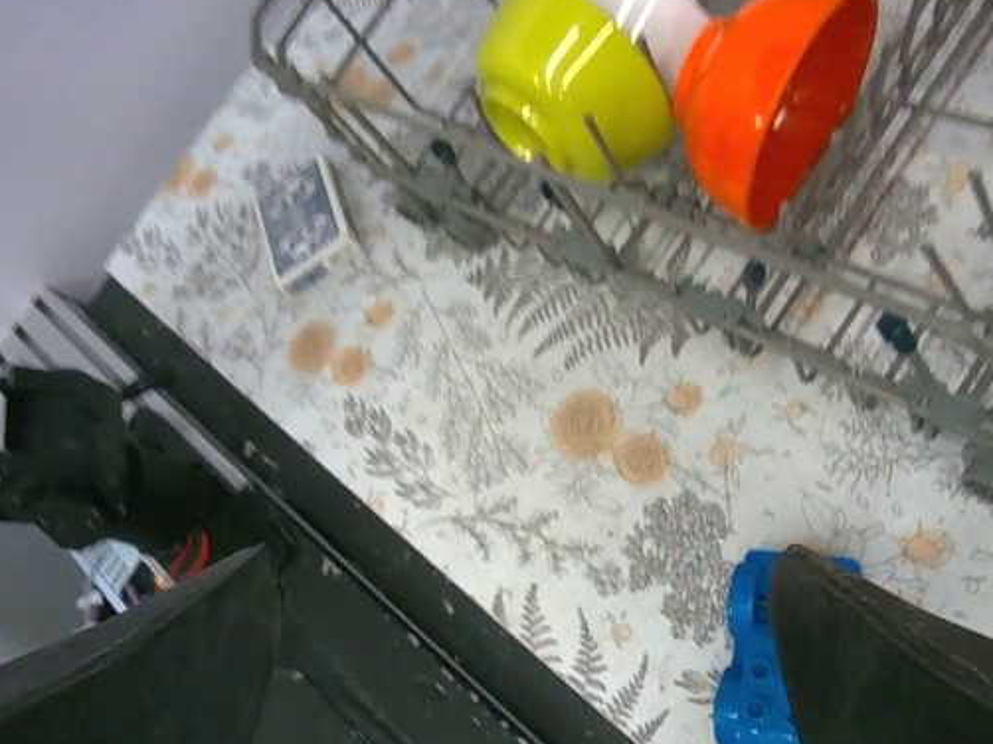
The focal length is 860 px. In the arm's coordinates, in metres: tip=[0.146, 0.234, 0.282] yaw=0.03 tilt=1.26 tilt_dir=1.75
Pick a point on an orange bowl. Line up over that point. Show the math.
Orange bowl: at (778, 58)
Spot straight below the gripper: (794, 692)
Gap right in the picture ≈ 0.041 m
Gap up in the picture ≈ 0.236 m
Picture right, in the arm's axes = (cos(yaw), sin(yaw)) = (cos(0.03), sin(0.03)) = (1.000, 0.030)
Picture up, in the arm's axes = (-sin(yaw), cos(yaw)) = (-0.030, 1.000)
Move = gap right × picture right + gap up × picture up = 0.041 × (1.000, 0.030) + 0.236 × (-0.030, 1.000) = (0.034, 0.237) m
Goal = tip + move = (0.146, 0.234) + (0.034, 0.237) = (0.180, 0.471) m
Length of the move = √(0.034² + 0.237²) = 0.239 m
Lined up before the move (within 0.02 m)? 0.239 ≥ 0.02, so no
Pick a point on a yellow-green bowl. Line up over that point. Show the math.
Yellow-green bowl: at (568, 72)
Spot straight below the gripper: (794, 692)
Gap right in the picture ≈ -0.051 m
Gap up in the picture ≈ 0.270 m
Picture right, in the arm's axes = (cos(yaw), sin(yaw)) = (cos(0.03), sin(0.03)) = (1.000, 0.030)
Picture up, in the arm's axes = (-sin(yaw), cos(yaw)) = (-0.030, 1.000)
Move = gap right × picture right + gap up × picture up = -0.051 × (1.000, 0.030) + 0.270 × (-0.030, 1.000) = (-0.059, 0.268) m
Goal = tip + move = (0.146, 0.234) + (-0.059, 0.268) = (0.087, 0.502) m
Length of the move = √((-0.059)² + 0.268²) = 0.274 m
Lined up before the move (within 0.02 m)? 0.274 ≥ 0.02, so no
